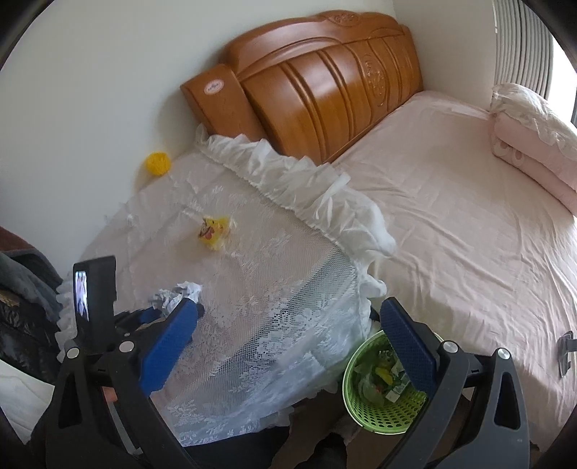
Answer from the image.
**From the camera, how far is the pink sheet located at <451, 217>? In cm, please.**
57 centimeters

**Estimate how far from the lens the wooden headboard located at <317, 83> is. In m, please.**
0.62 meters

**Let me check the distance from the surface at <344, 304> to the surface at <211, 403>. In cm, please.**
25 centimeters

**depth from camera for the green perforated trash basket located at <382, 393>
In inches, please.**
19 inches

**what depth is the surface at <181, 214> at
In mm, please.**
403 millimeters

